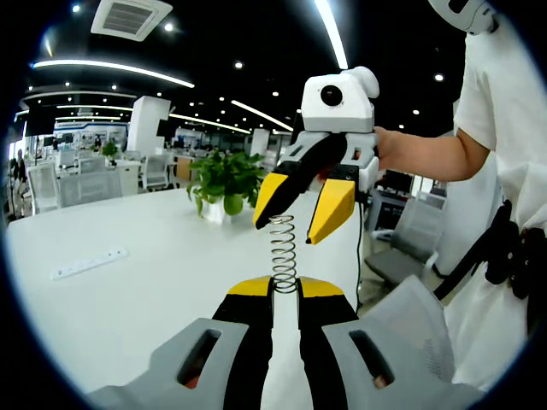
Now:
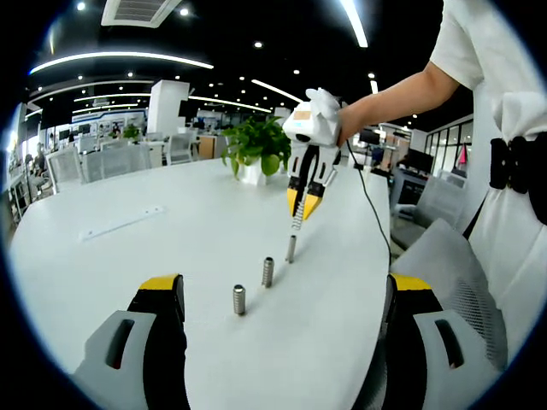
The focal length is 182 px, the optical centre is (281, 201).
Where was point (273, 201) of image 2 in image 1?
[237, 241]
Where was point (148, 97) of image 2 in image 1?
[130, 112]
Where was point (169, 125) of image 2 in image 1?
[148, 144]
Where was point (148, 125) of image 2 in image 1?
[128, 142]
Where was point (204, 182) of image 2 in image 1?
[170, 218]
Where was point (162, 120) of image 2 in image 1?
[142, 138]
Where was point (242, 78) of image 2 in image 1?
[222, 98]
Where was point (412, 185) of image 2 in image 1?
[390, 207]
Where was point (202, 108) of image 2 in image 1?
[183, 126]
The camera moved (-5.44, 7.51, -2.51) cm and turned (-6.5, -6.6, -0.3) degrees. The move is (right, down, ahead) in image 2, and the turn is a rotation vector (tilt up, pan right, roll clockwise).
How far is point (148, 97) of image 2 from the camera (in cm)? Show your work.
Match in image 1: (130, 112)
Lens distortion: too large to triangulate
Depth by eye ≈ 431.1 cm
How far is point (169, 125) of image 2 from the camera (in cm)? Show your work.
Match in image 1: (148, 144)
Lens distortion: too large to triangulate
Depth by eye ≈ 439.2 cm
